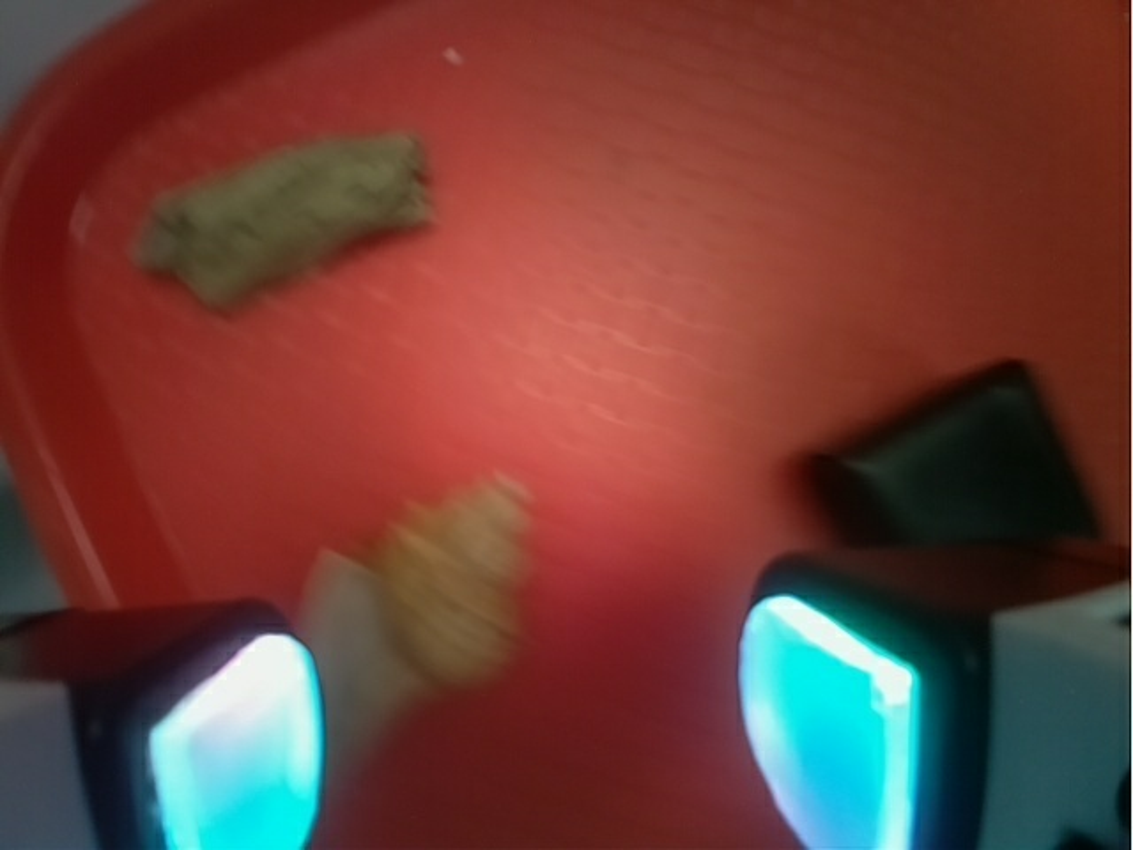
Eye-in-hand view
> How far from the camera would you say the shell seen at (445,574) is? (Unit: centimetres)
9.8 centimetres from the camera.
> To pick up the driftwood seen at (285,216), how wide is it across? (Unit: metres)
It's about 0.024 metres across.
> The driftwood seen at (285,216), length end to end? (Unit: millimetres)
Probably 67 millimetres.
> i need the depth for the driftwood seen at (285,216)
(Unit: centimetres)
Roughly 11.9 centimetres from the viewpoint.
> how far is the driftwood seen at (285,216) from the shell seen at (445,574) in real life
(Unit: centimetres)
Roughly 8.1 centimetres.
